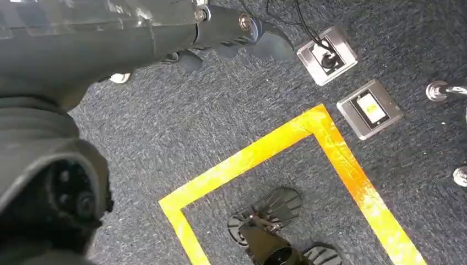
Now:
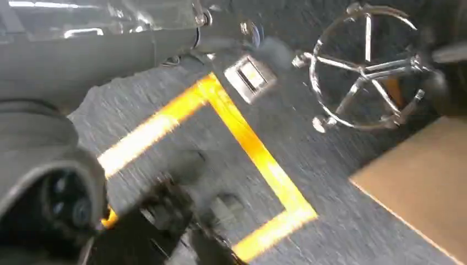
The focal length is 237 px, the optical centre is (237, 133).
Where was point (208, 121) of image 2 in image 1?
[311, 157]
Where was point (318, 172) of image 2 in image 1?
[456, 239]
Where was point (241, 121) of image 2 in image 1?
[351, 160]
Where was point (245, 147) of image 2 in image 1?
[354, 192]
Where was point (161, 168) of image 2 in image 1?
[251, 202]
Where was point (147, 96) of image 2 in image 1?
[245, 124]
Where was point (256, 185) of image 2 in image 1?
[362, 240]
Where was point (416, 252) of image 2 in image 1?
out of view
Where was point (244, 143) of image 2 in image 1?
[352, 188]
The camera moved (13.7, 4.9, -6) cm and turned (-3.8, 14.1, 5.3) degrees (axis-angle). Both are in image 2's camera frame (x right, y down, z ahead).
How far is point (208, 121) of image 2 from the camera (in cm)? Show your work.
In image 1: (311, 157)
Lens distortion: small
With the camera's turn undone = (311, 157) rotated by (3.8, -14.1, -5.3) degrees = (251, 136)
Parallax in x = 251 - 208 = 43 px
Pixels from centre = 251 - 237 = 14 px
Depth = (focal length · move right - pixels from centre · move ahead) / parallax = (237 · 13.7 - 14 · (-6)) / 43 = (3246.9 - (-84)) / 43 = 3330.9 / 43 = 77.5 cm
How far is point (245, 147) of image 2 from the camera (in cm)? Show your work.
In image 1: (354, 192)
Lens distortion: small
With the camera's turn undone = (354, 192) rotated by (3.8, -14.1, -5.3) degrees = (291, 164)
Parallax in x = 291 - 245 = 46 px
Pixels from centre = 291 - 237 = 54 px
Depth = (focal length · move right - pixels from centre · move ahead) / parallax = (237 · 13.7 - 54 · (-6)) / 46 = (3246.9 - (-324)) / 46 = 3570.9 / 46 = 77.6 cm
